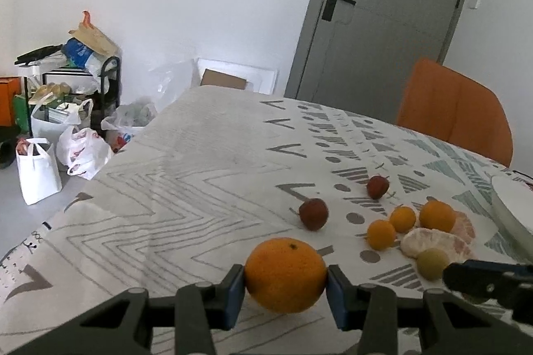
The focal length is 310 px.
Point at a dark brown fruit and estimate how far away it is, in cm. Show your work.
Position in the image: (314, 213)
Edge pixels: (305, 201), (323, 225)
Apparent size = √((323 - 305)² + (225 - 201)²) = 30 px
True size ≈ 2.4 cm
Depth = focal length × true size / apparent size = 310 × 2.4 / 30 = 24.8 cm
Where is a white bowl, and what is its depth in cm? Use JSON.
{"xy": [529, 218], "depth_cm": 37.7}
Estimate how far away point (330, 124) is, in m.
0.466
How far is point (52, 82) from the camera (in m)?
1.350
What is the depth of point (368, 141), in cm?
44.1
